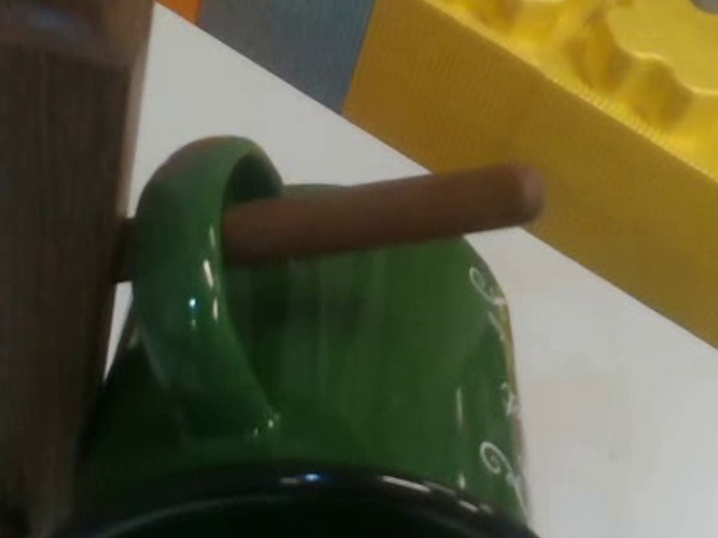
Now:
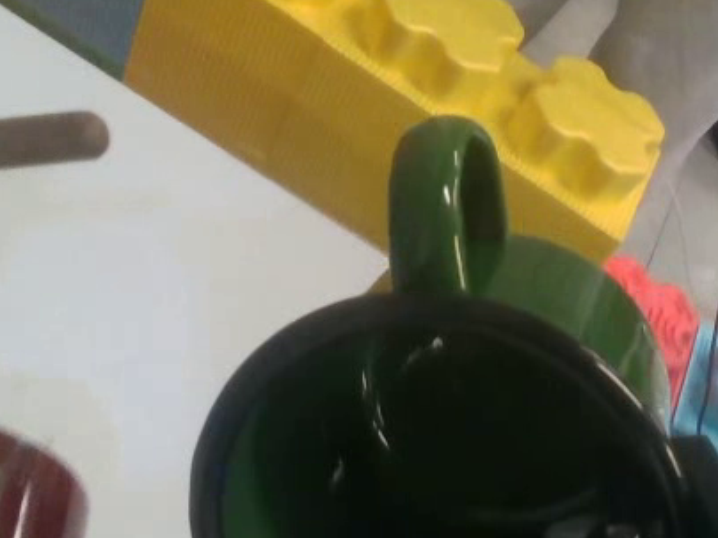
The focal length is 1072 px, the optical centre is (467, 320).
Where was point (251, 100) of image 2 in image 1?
[466, 140]
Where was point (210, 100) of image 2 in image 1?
[424, 142]
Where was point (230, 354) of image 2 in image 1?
hidden
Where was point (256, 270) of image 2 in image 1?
hidden
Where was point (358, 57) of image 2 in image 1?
[580, 90]
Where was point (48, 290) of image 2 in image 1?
hidden
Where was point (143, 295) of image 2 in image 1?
hidden
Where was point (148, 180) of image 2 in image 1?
hidden
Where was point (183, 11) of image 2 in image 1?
[400, 53]
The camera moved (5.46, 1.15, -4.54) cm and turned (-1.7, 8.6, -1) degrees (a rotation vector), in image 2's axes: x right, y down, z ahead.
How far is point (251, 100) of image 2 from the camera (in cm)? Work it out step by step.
In image 1: (466, 140)
Lens distortion: small
With the camera's turn undone = (466, 140) rotated by (1.7, -8.6, 1) degrees = (307, 103)
Parallax in x = 307 − 251 = 56 px
Pixels from centre = 307 − 467 = -160 px
Depth = (focal length × move right − pixels from centre × move ahead) ÷ parallax = (1072 × 5.46 − (-160) × (-4.54)) ÷ 56 = (5853.12 − 726.4) ÷ 56 = 5126.72 ÷ 56 = 91.5 cm
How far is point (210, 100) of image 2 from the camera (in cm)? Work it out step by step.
In image 1: (424, 142)
Lens distortion: small
With the camera's turn undone = (424, 142) rotated by (1.7, -8.6, 1) degrees = (263, 104)
Parallax in x = 263 − 210 = 53 px
Pixels from centre = 263 − 467 = -204 px
Depth = (focal length × move right − pixels from centre × move ahead) ÷ parallax = (1072 × 5.46 − (-204) × (-4.54)) ÷ 53 = (5853.12 − 926.16) ÷ 53 = 4926.96 ÷ 53 = 93.0 cm
